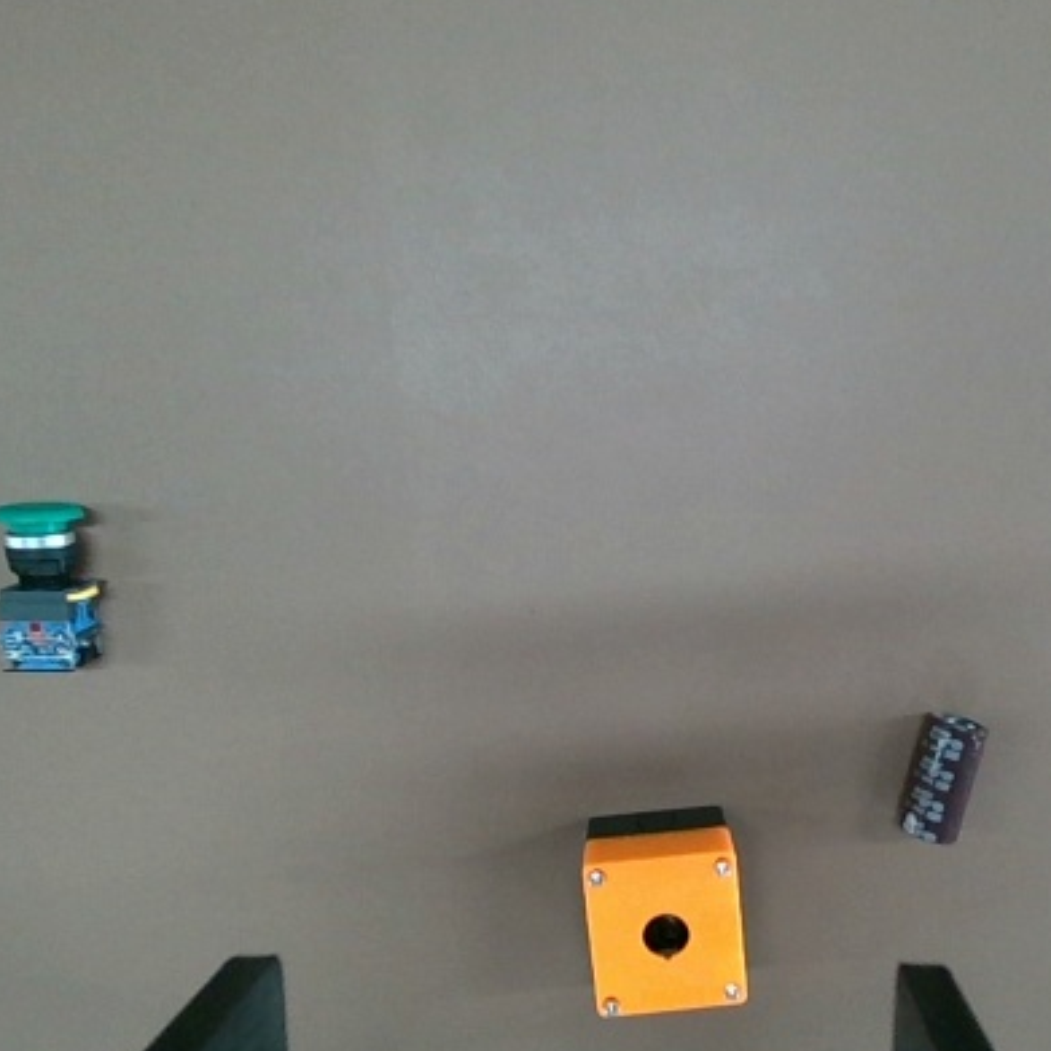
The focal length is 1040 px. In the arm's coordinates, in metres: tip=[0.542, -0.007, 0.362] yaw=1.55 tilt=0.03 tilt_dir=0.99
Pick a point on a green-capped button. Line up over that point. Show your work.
Green-capped button: at (47, 587)
Spot straight below the gripper: (618, 633)
Error right in the picture ≈ -0.268 m
Error up in the picture ≈ 0.031 m
Picture right, in the arm's axes = (cos(yaw), sin(yaw)) = (cos(1.55), sin(1.55)) = (0.021, 1.000)
Picture up, in the arm's axes = (-sin(yaw), cos(yaw)) = (-1.000, 0.021)
Move = error right × picture right + error up × picture up = -0.268 × (0.021, 1.000) + 0.031 × (-1.000, 0.021) = (-0.037, -0.267) m
New position = tip + move = (0.542, -0.007) + (-0.037, -0.267) = (0.505, -0.274) m
Length of the move = √((-0.037)² + (-0.267)²) = 0.270 m
Lined up before the move (within 0.02 m)? 0.270 ≥ 0.02, so no
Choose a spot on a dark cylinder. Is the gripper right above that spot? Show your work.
Dark cylinder: at (942, 775)
Spot straight below the gripper: (618, 633)
Error right in the picture ≈ 0.161 m
Error up in the picture ≈ -0.072 m
Picture right, in the arm's axes = (cos(yaw), sin(yaw)) = (cos(1.55), sin(1.55)) = (0.021, 1.000)
Picture up, in the arm's axes = (-sin(yaw), cos(yaw)) = (-1.000, 0.021)
Move = error right × picture right + error up × picture up = 0.161 × (0.021, 1.000) + (-0.072) × (-1.000, 0.021) = (0.075, 0.159) m
New position = tip + move = (0.542, -0.007) + (0.075, 0.159) = (0.617, 0.152) m
Length of the move = √(0.075² + 0.159²) = 0.176 m
Lined up (within 0.02 m)? 0.176 ≥ 0.02, so no
